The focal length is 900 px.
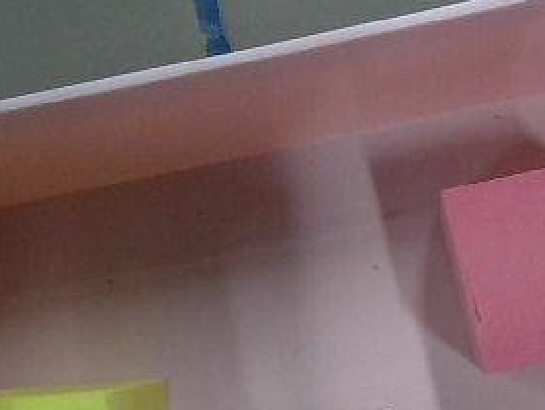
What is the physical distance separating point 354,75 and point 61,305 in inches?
6.34

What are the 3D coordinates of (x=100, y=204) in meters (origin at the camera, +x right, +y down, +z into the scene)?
(-0.070, 0.000, 0.383)

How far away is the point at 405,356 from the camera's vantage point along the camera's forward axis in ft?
1.160

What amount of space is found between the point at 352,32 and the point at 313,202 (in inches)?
4.23

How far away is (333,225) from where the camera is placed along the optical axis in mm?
365

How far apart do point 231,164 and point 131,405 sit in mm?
104

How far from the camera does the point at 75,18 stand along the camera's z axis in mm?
398

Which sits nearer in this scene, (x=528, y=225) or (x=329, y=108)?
(x=528, y=225)

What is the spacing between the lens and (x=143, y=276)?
0.376m

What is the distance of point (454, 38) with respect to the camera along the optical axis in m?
0.285

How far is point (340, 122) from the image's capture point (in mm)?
351

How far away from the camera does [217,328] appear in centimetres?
36.8

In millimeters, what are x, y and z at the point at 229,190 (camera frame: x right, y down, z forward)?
(-17, -6, 374)

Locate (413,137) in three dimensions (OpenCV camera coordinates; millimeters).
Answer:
(57, -28, 365)

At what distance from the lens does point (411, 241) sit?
359 millimetres

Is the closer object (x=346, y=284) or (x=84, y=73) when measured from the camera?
(x=346, y=284)

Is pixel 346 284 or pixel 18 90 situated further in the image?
pixel 18 90

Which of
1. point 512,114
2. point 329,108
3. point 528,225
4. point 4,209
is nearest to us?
point 528,225

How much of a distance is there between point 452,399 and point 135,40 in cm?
19.9

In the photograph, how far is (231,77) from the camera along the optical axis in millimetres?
288

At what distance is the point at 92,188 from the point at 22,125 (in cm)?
8.4

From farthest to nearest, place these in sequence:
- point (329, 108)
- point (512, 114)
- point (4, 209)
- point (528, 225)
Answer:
point (4, 209), point (512, 114), point (329, 108), point (528, 225)

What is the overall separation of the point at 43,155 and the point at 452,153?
0.513 feet
